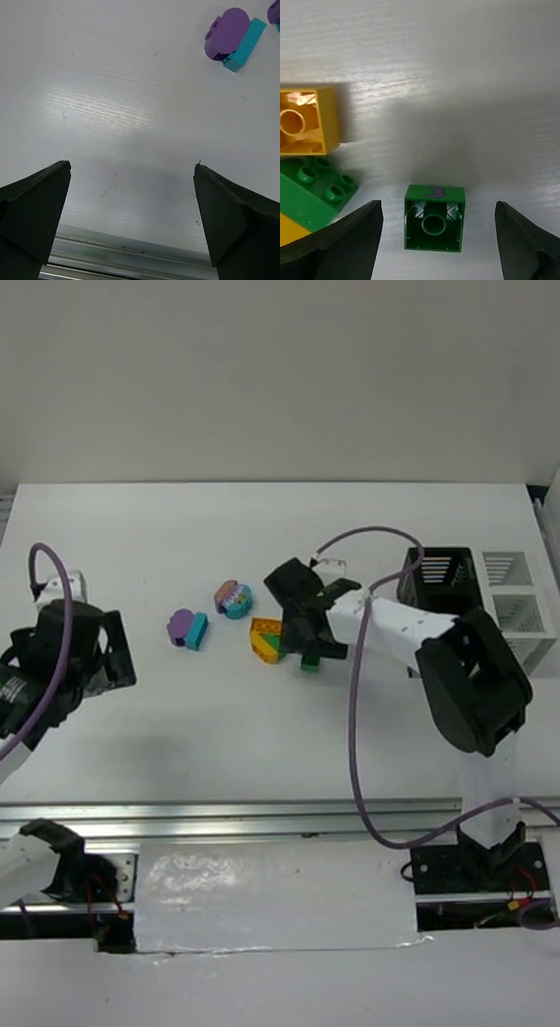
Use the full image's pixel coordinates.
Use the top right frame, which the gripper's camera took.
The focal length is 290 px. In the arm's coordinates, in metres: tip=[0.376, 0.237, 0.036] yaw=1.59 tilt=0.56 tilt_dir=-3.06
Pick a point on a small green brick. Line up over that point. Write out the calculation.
Small green brick: pixel (434, 217)
Going straight down, the gripper lands at: (437, 208)
Gap right in the picture ≈ -0.002 m
Gap up in the picture ≈ -0.007 m
Picture right, in the arm's axes = (cos(yaw), sin(yaw)) = (cos(1.59), sin(1.59)) = (-0.019, 1.000)
Picture up, in the arm's axes = (-sin(yaw), cos(yaw)) = (-1.000, -0.019)
Move = gap right · picture right + gap up · picture up = -0.002 · (-0.019, 1.000) + (-0.007) · (-1.000, -0.019) = (0.007, -0.002) m
Goal = tip + move = (0.376, 0.237) + (0.007, -0.002) = (0.383, 0.235) m
Distance to move = √(0.007² + (-0.002)²) = 0.007 m
Lined up already (within 0.02 m)? 0.007 < 0.02, so yes
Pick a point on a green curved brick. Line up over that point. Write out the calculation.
Green curved brick: pixel (293, 193)
Going straight down, the gripper lands at: (437, 208)
Gap right in the picture ≈ -0.068 m
Gap up in the picture ≈ 0.012 m
Picture right, in the arm's axes = (cos(yaw), sin(yaw)) = (cos(1.59), sin(1.59)) = (-0.019, 1.000)
Picture up, in the arm's axes = (-sin(yaw), cos(yaw)) = (-1.000, -0.019)
Move = gap right · picture right + gap up · picture up = -0.068 · (-0.019, 1.000) + 0.012 · (-1.000, -0.019) = (-0.011, -0.068) m
Goal = tip + move = (0.376, 0.237) + (-0.011, -0.068) = (0.365, 0.169) m
Distance to move = √((-0.011)² + (-0.068)²) = 0.069 m
Lined up already (within 0.02 m)? 0.069 ≥ 0.02, so no
